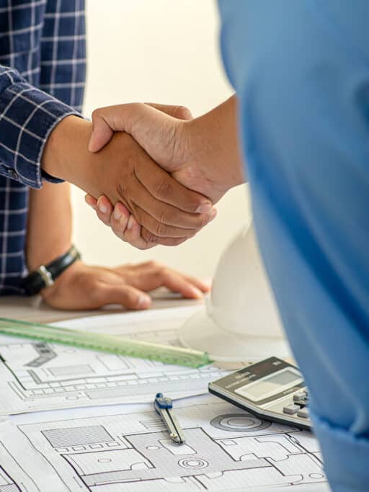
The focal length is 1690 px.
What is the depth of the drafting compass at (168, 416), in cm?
161.0
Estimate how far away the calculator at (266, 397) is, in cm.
164.3
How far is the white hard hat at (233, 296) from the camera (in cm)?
176.4
